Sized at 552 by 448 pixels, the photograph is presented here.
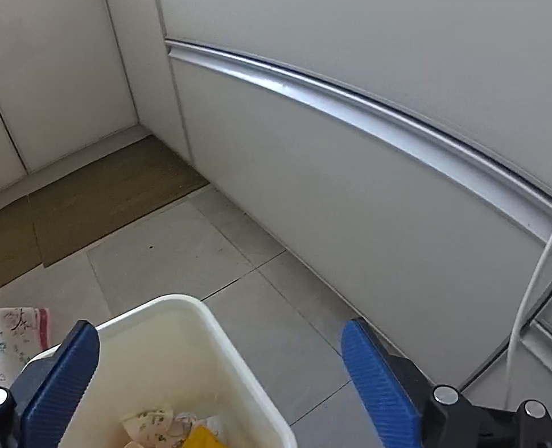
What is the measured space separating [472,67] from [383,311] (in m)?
0.343

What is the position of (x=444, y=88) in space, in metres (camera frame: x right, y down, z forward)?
(0.144, -0.111, 0.253)

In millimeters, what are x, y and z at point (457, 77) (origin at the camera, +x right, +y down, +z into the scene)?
(150, -116, 238)

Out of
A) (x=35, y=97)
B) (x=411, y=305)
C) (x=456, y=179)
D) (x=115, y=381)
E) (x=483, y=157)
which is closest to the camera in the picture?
(x=483, y=157)

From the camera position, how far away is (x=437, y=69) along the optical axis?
9.80 inches

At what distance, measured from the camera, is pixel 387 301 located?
45.1 cm

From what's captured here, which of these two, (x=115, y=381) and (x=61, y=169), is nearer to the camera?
(x=115, y=381)

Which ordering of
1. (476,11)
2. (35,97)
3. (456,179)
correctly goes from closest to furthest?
(476,11)
(456,179)
(35,97)

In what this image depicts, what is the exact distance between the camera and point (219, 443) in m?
0.398

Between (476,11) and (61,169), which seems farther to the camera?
(61,169)

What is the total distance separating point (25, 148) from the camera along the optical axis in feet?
2.739

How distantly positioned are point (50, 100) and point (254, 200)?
703 millimetres

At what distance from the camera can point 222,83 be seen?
20.91 inches

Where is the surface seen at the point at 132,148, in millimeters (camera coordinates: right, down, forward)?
(-472, -259, 1087)

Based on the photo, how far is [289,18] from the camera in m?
0.347

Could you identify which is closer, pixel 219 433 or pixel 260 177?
pixel 219 433

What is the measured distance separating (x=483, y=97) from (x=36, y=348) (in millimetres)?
575

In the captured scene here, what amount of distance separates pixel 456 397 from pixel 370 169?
319 mm

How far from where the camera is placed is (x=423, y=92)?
0.892ft

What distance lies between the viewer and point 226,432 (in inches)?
16.91

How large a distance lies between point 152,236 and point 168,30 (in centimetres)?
46.4

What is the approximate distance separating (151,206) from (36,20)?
2.084ft

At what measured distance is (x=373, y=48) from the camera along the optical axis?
0.948 ft
